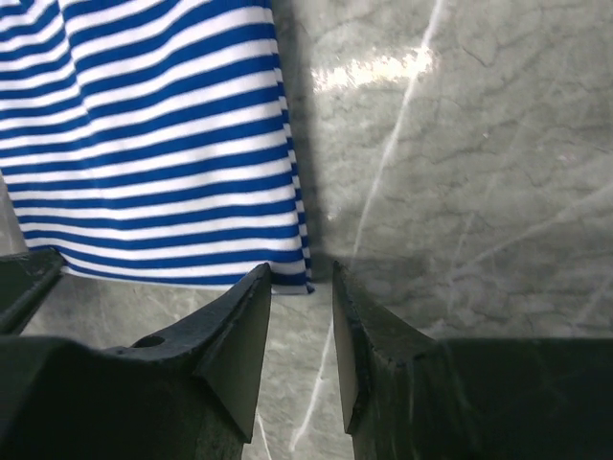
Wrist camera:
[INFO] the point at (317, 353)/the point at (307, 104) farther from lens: The point at (317, 353).
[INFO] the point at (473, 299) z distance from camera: 129 mm.
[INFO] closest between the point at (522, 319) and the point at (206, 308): The point at (206, 308).
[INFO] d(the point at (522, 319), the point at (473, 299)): 16 mm.
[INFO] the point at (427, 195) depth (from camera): 126 mm.
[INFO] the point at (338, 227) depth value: 145 mm.
